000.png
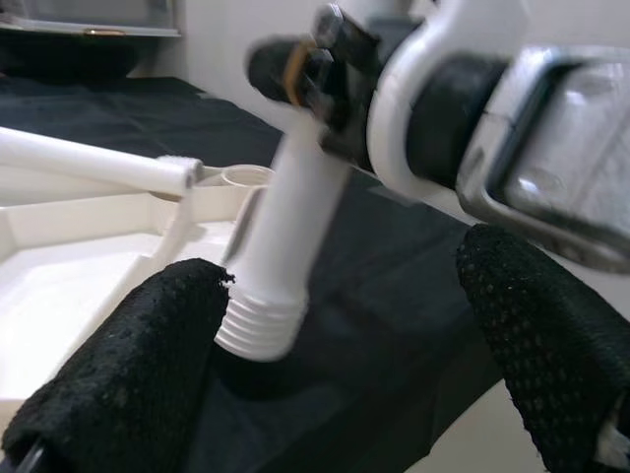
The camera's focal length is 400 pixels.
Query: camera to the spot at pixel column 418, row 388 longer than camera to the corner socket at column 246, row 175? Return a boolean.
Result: false
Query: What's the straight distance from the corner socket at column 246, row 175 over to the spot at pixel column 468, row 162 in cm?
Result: 29.5
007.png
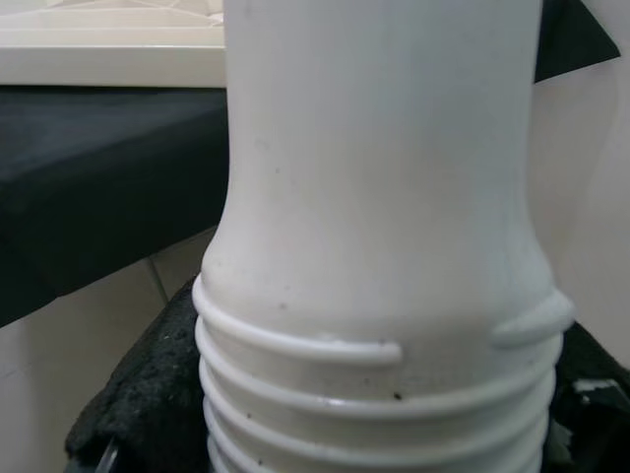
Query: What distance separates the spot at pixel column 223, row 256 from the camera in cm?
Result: 6.3
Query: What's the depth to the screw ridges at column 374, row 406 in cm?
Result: 5.6
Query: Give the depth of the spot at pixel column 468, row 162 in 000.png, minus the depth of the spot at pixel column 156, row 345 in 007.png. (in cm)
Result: 5.1
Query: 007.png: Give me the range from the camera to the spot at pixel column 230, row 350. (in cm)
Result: 5.8
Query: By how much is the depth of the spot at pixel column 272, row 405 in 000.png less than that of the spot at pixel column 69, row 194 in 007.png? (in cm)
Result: 8.5
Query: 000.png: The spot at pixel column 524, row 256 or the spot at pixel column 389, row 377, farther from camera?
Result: spot at pixel column 389, row 377
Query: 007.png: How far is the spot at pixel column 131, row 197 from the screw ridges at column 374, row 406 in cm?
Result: 32.6
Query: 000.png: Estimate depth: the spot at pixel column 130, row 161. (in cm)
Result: 36.2
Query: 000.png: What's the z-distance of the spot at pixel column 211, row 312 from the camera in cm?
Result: 9.2
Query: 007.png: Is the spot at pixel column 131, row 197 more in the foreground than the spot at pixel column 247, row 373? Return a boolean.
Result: false
